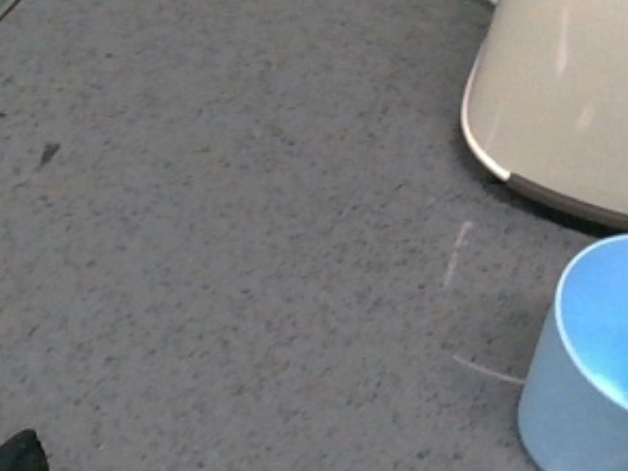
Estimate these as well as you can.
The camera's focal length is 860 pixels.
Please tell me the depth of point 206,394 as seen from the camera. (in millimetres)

~341 mm

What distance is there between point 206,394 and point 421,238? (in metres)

~0.13 m

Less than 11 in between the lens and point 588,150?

nope

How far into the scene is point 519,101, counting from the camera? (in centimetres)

~38 cm

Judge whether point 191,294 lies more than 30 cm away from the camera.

yep

